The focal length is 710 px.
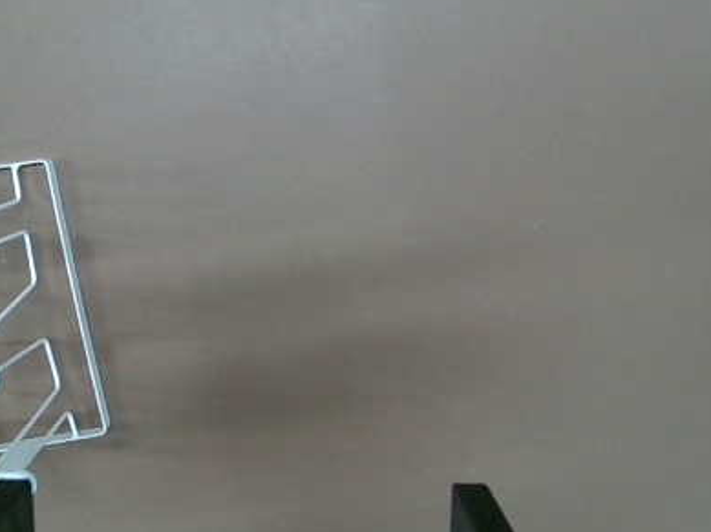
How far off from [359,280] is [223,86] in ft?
0.600

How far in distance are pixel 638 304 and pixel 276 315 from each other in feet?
0.952

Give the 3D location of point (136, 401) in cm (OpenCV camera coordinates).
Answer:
(-17.9, 11.0, 56.9)

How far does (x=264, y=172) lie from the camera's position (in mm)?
538

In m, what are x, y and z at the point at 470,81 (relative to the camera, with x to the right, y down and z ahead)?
(0.086, -0.140, 0.538)

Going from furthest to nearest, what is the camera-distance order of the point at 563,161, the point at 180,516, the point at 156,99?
1. the point at 180,516
2. the point at 563,161
3. the point at 156,99

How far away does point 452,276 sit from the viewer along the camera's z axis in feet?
1.873

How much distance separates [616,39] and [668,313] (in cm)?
22.2

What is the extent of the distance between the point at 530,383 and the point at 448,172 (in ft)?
0.612

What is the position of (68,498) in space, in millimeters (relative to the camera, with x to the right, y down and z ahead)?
(-241, 194, 582)

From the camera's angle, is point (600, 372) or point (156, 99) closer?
point (156, 99)

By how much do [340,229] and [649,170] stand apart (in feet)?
0.801

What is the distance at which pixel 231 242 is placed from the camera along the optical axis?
547 millimetres

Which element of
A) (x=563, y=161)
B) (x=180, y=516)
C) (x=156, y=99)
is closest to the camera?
(x=156, y=99)

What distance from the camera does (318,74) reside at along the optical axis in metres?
0.526

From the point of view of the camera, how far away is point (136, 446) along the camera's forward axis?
578 millimetres

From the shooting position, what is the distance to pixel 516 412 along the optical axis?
0.602 meters

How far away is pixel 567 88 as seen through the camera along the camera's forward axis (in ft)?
1.794

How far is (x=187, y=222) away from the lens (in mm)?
541

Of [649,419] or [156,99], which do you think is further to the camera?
[649,419]

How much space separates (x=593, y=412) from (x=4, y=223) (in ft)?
1.632

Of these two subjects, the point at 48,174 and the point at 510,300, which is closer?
the point at 48,174

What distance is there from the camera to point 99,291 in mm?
546
